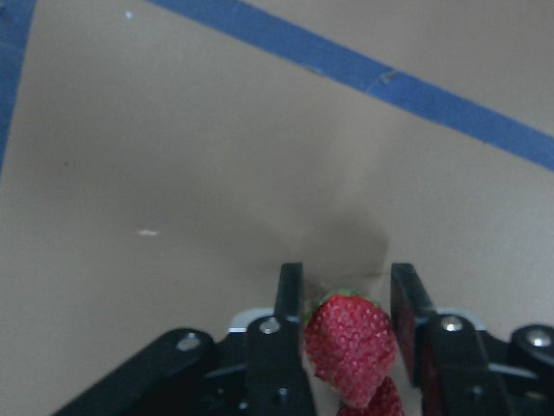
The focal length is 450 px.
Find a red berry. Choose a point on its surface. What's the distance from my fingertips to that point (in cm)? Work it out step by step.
Where the fingertips would meet: pixel (348, 292), depth ≈ 15.9 cm
Red berry: pixel (350, 343), depth ≈ 13.8 cm
Ahead = object depth − fingertip depth = 13.8 − 15.9 = -2.1 cm
Right of the fingertips ≈ -0.1 cm
Down from the fingertips ≈ 1.0 cm
Total distance = √(ahead² + right² + down²) = √((-2.1)² + (-0.1)² + 1.0²) = 2.3 cm
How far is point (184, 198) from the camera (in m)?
0.142
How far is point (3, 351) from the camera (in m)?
0.161
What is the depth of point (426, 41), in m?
0.128
